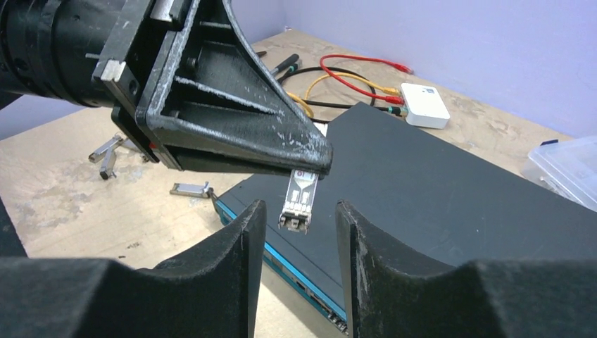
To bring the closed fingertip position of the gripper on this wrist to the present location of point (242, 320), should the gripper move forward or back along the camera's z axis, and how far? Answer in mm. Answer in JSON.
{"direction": "back", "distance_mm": 59}

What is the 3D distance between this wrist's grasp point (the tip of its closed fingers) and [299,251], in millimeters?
172

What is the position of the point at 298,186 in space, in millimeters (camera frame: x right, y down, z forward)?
(-3, 6, 147)

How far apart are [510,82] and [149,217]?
0.626 metres

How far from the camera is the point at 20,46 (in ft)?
0.462

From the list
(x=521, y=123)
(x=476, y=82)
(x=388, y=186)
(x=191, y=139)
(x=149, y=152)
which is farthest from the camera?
(x=476, y=82)

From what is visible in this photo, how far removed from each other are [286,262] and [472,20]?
529 mm

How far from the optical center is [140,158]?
467mm

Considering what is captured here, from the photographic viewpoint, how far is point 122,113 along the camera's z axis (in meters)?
0.132

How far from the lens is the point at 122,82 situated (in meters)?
0.118

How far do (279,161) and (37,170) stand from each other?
48.8 cm

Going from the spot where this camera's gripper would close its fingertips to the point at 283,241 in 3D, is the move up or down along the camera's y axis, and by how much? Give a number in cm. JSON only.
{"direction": "down", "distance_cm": 4.5}

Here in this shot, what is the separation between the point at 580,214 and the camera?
1.128 ft

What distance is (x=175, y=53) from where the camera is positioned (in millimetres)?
138

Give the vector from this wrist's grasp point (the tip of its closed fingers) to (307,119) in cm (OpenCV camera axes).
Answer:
(0.3, -5.3, 0.3)

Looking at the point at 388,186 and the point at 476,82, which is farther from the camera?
the point at 476,82

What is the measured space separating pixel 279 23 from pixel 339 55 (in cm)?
25.5

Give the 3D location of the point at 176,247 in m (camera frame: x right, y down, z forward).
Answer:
(-0.152, 0.088, 0.361)

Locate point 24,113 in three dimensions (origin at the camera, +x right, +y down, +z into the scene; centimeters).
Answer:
(-48.3, -10.3, 52.2)

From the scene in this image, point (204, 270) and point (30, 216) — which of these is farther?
point (30, 216)

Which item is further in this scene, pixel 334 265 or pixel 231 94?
pixel 334 265

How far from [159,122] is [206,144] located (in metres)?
0.021

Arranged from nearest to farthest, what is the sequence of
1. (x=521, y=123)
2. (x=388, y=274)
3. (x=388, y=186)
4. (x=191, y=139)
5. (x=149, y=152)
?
(x=388, y=274)
(x=191, y=139)
(x=149, y=152)
(x=388, y=186)
(x=521, y=123)

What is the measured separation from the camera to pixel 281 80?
0.625 meters

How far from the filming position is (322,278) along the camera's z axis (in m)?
0.291

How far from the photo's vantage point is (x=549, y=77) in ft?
1.632

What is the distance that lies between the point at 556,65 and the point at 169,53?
23.30 inches
